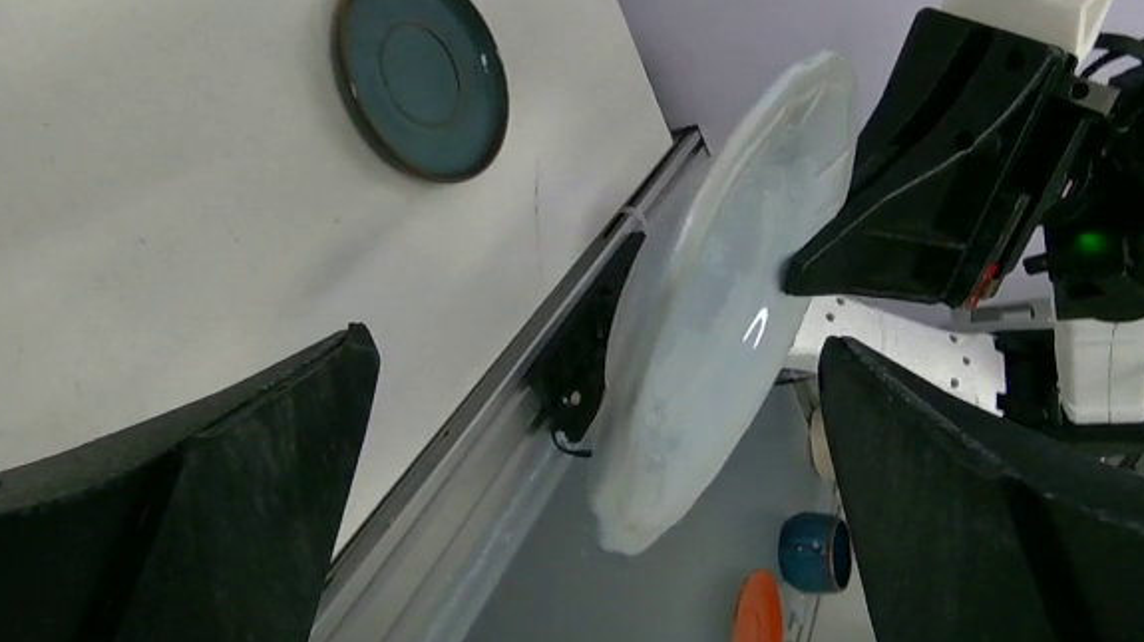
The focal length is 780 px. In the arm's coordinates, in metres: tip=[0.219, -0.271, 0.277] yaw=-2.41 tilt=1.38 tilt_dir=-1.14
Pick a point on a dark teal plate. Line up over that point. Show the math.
Dark teal plate: pixel (418, 66)
Going straight down, the gripper lands at: (7, 423)
Gap right in the image ≈ 0.161 m
Gap up in the image ≈ 0.238 m
Image right, in the arm's axes = (cos(yaw), sin(yaw)) = (cos(-2.41), sin(-2.41)) = (-0.744, -0.668)
Image up, in the arm's axes = (-sin(yaw), cos(yaw)) = (0.668, -0.744)
Move = gap right × image right + gap up × image up = 0.161 × (-0.744, -0.668) + 0.238 × (0.668, -0.744) = (0.039, -0.285) m
New position = tip + move = (0.219, -0.271) + (0.039, -0.285) = (0.258, -0.556) m
Distance to move = √(0.039² + (-0.285)²) = 0.288 m
Lined up already (within 0.02 m)? 0.288 ≥ 0.02, so no
